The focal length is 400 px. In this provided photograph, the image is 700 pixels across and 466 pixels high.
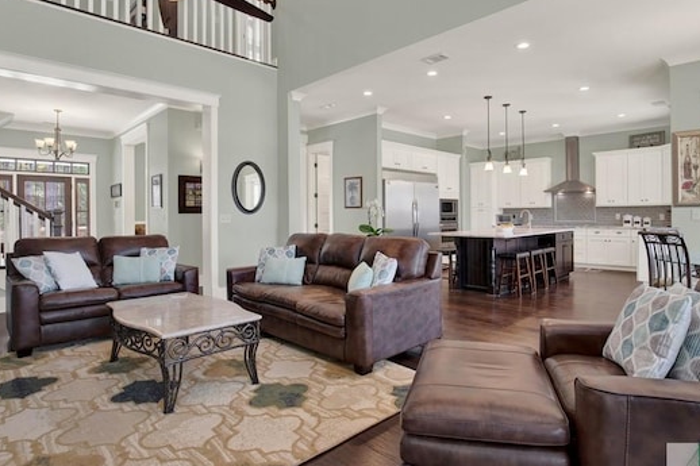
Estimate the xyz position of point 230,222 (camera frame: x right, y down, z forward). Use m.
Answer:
(-1.61, -0.16, 5.59)

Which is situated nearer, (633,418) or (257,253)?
(633,418)

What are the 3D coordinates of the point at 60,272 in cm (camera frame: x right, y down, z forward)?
(-268, 35, 394)

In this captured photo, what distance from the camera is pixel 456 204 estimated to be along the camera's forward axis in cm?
890

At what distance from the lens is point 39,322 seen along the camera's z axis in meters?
3.62

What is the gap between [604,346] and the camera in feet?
6.47

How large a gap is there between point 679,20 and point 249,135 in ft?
16.6

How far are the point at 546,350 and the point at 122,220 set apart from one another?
8742 millimetres

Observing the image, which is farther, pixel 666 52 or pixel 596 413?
pixel 666 52

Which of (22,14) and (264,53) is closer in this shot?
(22,14)

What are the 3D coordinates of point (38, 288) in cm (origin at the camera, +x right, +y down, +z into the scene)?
(-269, 47, 369)

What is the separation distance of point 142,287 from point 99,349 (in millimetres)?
701

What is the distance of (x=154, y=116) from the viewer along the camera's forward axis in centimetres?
699

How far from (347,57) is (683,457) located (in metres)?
4.73

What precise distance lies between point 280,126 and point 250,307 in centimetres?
299

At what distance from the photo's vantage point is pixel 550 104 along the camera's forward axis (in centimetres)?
635

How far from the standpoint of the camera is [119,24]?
4.62 metres

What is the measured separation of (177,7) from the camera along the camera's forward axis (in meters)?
5.48

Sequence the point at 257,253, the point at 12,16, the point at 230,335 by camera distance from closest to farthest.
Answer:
1. the point at 230,335
2. the point at 12,16
3. the point at 257,253

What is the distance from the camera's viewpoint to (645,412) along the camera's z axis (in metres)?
1.23

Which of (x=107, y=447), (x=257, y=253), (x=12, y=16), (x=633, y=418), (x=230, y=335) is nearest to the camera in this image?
(x=633, y=418)

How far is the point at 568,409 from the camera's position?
150cm

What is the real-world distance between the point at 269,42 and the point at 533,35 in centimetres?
384
